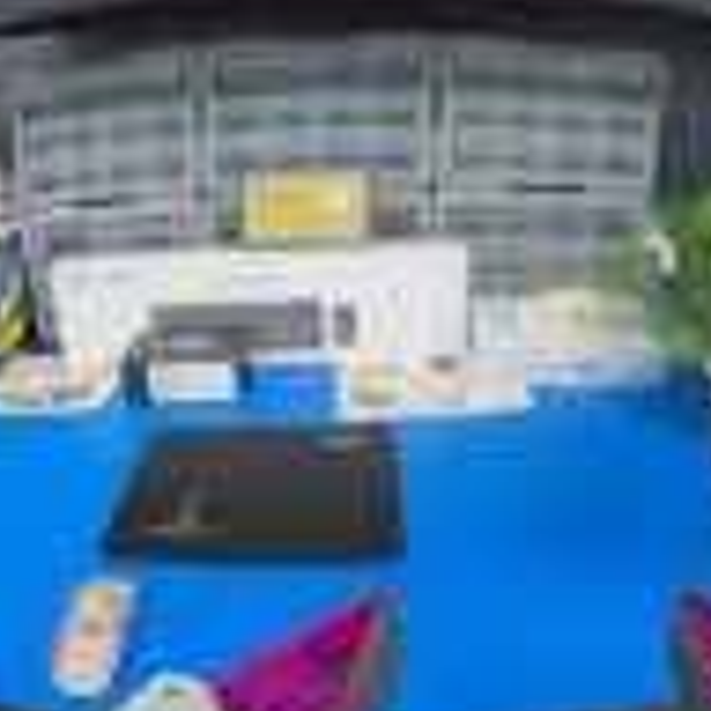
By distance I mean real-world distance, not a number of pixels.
The point at (344,418) lies at a distance from the point at (559,329) of about 26.0 cm.
Measured point to point, the point at (655,277) and the point at (62,196) are 74.9 cm apart.
The point at (99,92) is more remote from the camera than the point at (655,277) by 17.6 cm.
The segment joining the point at (359,381) and the point at (640,573) has a length of 40.5 cm.
The range from the camera to the point at (640,573) is 44.2 cm.
